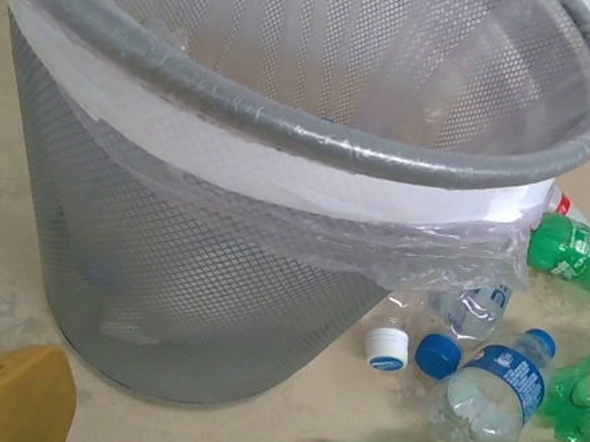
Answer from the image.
> Would it be a mistake to describe the white cap located at (x=386, y=343) as being to the left of the green bottle located at (x=567, y=249) in this photo?
1) no
2) yes
1) no
> If the green bottle located at (x=567, y=249) and the blue cap located at (x=437, y=354) swapped places, would the green bottle located at (x=567, y=249) end up farther left in the picture?
1) no
2) yes
2) yes
> Right or left: which direction should I push the white cap located at (x=386, y=343) to widen its gap from the photo's centre line?
1) right
2) left
1) right
